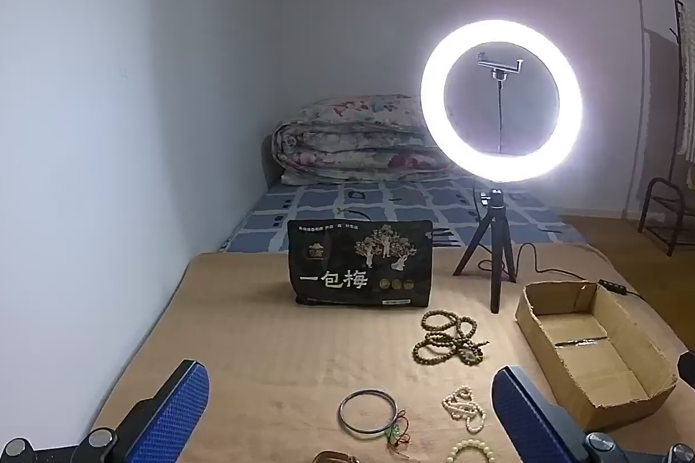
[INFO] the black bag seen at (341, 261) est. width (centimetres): 14.2
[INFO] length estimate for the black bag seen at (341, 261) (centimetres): 23.6
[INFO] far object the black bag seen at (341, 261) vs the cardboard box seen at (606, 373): black bag
